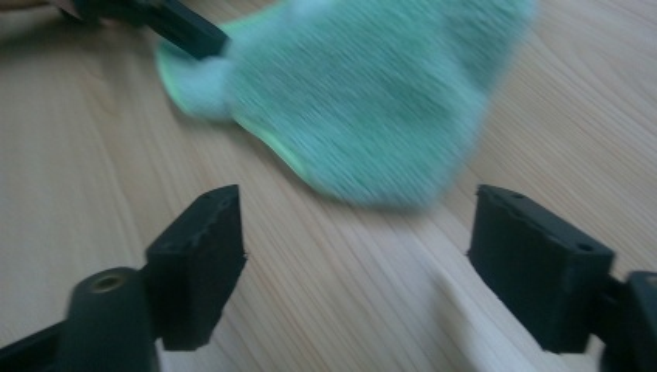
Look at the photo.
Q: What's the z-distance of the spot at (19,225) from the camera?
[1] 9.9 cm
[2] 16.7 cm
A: 2
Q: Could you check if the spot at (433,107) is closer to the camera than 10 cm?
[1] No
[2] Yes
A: 1
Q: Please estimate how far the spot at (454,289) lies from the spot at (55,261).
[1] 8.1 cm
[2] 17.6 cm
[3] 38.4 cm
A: 2
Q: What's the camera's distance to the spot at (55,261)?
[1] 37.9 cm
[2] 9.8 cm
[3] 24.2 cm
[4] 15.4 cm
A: 4
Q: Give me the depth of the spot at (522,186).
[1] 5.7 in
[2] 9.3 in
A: 1
